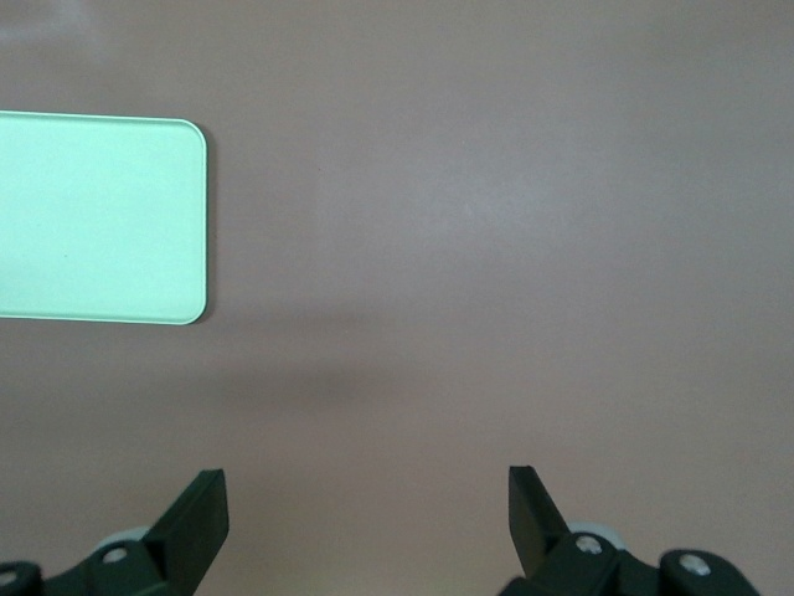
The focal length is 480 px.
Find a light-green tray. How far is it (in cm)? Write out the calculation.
Location: (103, 193)
Edges: (100, 319), (104, 117)
Size in the image = √((104 − 100)² + (319 − 117)²) = 202 px
Actual size ≈ 26.6 cm
Depth = focal length × actual size ÷ size in the image = 480 × 26.6 ÷ 202 = 63.2 cm
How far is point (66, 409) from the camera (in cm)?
66.4
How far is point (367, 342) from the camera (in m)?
0.65
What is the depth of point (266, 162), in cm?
62.4
